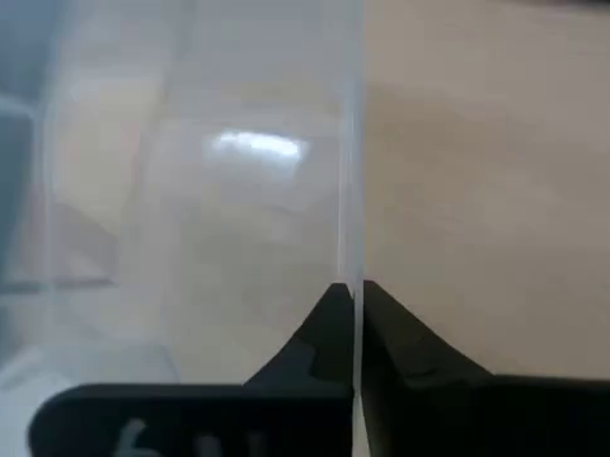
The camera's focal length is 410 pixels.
depth to the spot at (591, 317): 147 millimeters
farther item, the spot at (188, 175) vs the spot at (497, 305): the spot at (188, 175)
straight-line distance the spot at (538, 282) to the spot at (388, 408): 117 millimeters
farther of the spot at (388, 408) and the spot at (350, 27): the spot at (350, 27)
depth to the spot at (538, 282): 156 millimeters
the spot at (591, 317) / the spot at (394, 43) distance: 140 millimeters
d(the spot at (497, 305), the spot at (350, 27)): 145 millimeters
